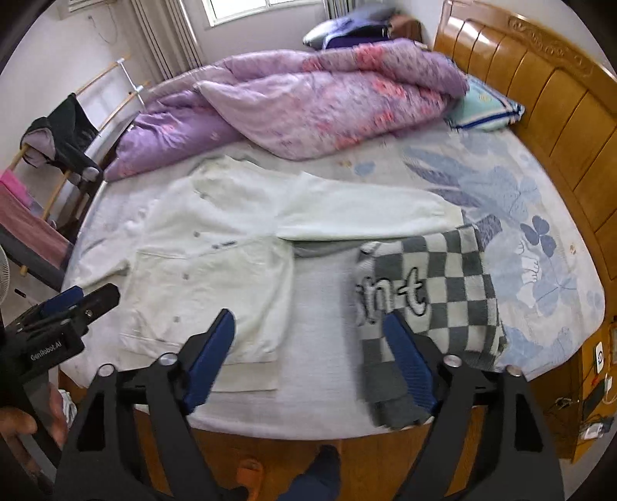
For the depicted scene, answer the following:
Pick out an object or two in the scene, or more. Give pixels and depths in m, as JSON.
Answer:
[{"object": "checkered garment", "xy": [436, 285], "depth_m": 0.385}]

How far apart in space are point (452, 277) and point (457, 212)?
234 millimetres

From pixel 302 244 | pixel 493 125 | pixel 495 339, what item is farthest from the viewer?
pixel 493 125

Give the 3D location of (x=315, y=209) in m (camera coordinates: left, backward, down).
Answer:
(-0.019, -0.584, -0.104)

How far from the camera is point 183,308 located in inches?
19.54

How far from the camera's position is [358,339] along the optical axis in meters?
0.43

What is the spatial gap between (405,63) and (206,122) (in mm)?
763

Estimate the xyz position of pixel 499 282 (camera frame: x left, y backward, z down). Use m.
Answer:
(-0.460, -0.428, 0.075)

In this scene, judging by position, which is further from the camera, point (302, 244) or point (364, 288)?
point (302, 244)

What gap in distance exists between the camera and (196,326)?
46.6 cm

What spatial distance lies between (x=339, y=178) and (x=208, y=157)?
19.04 inches

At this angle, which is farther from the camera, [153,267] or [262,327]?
[153,267]

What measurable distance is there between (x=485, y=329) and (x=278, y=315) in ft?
1.31

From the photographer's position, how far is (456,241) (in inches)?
15.81

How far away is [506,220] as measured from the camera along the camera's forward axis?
0.50 metres

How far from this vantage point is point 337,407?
374 millimetres

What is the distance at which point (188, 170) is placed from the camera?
0.76 metres

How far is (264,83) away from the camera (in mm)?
743
